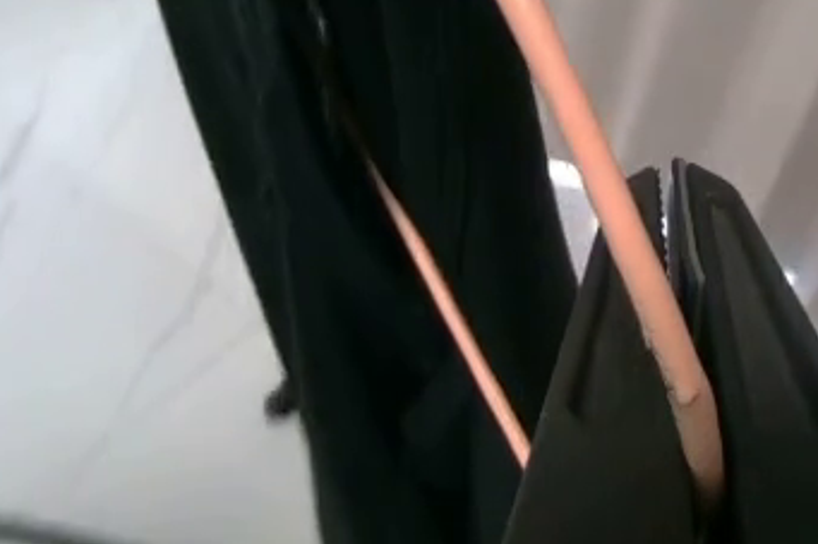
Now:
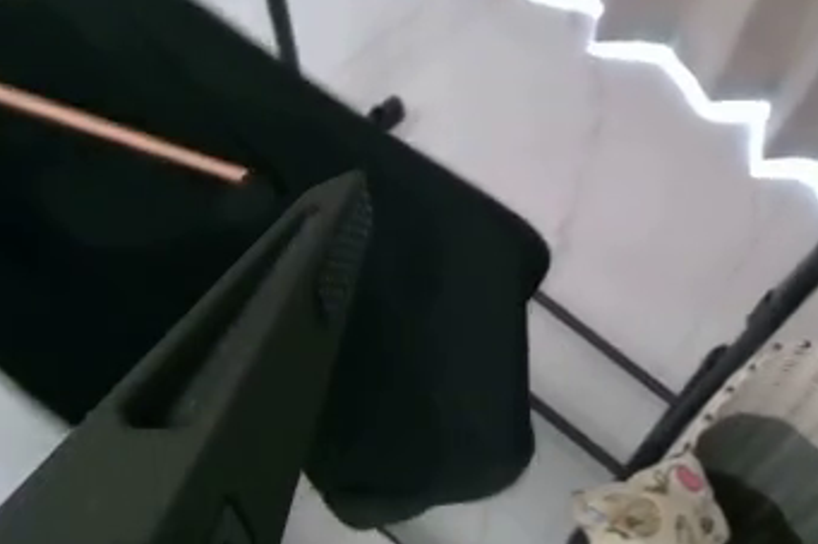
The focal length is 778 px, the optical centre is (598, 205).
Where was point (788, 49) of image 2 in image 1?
out of view
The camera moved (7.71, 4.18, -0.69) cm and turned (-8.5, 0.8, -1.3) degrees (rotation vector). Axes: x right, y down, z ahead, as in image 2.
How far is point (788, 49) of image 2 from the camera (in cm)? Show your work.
Match in image 1: out of view, so can't triangulate
Depth by eye ≈ 124.9 cm
